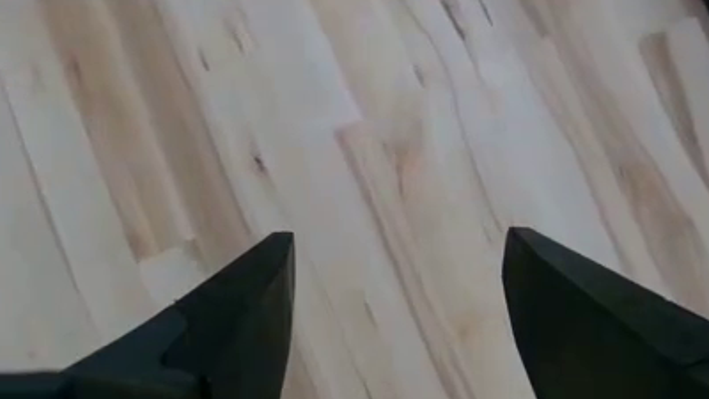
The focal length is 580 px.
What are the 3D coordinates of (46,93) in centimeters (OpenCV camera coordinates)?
(-21.1, -7.3, 38.5)

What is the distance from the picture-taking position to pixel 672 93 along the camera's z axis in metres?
0.357

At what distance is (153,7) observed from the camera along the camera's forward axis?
0.379 meters

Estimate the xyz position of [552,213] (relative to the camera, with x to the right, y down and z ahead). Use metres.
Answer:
(0.124, 0.008, 0.364)

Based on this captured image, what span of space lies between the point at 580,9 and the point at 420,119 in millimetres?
124

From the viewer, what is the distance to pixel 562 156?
36.3cm

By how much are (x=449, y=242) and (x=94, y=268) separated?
235 mm

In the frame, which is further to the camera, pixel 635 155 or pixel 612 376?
pixel 635 155

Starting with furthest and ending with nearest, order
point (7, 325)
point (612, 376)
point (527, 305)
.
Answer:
point (7, 325), point (527, 305), point (612, 376)

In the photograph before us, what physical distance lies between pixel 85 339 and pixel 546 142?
327 mm

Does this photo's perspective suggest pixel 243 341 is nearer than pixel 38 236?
Yes

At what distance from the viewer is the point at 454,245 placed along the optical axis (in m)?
0.368

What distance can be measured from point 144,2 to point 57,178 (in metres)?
0.133

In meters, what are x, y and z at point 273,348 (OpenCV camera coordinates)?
(-0.012, 0.023, 0.090)

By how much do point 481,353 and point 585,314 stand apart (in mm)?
308

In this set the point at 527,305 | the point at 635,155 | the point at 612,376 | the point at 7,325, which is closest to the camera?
the point at 612,376

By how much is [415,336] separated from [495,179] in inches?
4.36

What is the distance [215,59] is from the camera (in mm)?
377

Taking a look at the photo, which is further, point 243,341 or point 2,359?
point 2,359

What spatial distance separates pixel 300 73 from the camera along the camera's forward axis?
373 mm

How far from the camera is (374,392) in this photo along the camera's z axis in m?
0.372

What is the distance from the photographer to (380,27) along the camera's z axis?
369mm

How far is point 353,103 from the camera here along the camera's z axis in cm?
37.1
